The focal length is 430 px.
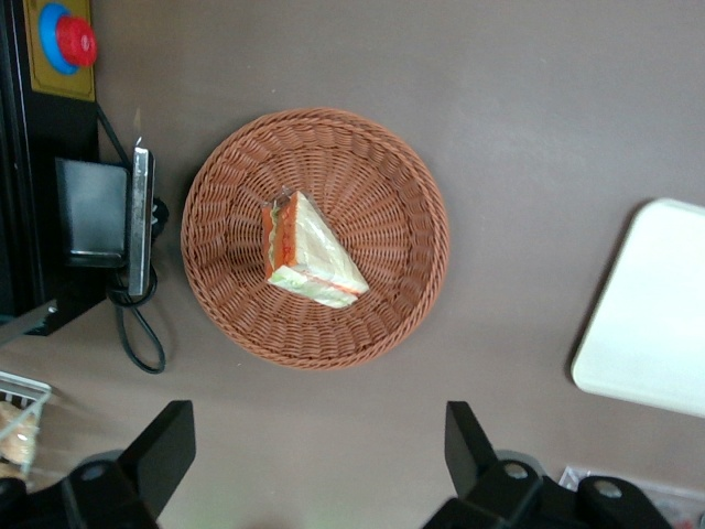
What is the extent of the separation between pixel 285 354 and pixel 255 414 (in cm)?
14.1

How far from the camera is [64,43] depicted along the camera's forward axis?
0.378 m

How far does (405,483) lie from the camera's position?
629 mm

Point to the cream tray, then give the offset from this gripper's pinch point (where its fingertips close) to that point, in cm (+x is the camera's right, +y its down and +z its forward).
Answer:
[654,310], offset (40.3, 0.0, 39.1)

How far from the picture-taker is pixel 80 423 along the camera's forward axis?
1.928 feet

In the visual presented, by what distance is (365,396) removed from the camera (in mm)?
586

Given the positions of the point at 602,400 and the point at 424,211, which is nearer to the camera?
the point at 424,211

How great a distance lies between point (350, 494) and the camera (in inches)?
24.91

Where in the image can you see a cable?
(141, 322)

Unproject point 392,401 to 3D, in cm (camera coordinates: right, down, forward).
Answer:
(5.1, 18.1, 59.0)

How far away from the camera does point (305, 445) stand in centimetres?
60.7

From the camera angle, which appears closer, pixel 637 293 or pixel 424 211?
pixel 424 211

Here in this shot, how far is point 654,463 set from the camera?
2.060 ft

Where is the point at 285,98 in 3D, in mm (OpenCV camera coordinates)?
(-78, -191, 474)

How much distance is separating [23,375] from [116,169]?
1.101ft

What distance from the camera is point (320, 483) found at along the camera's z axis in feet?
2.053

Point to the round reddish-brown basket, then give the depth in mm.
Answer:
(398, 198), 496 mm

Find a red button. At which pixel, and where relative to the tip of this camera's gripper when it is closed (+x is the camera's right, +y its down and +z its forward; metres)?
(68,38), offset (-0.243, -0.259, 0.215)

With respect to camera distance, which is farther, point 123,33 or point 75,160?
point 123,33

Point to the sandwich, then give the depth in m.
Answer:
[312,256], 0.414 m

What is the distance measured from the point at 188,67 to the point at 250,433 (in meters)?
0.472

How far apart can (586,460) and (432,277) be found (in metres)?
0.399
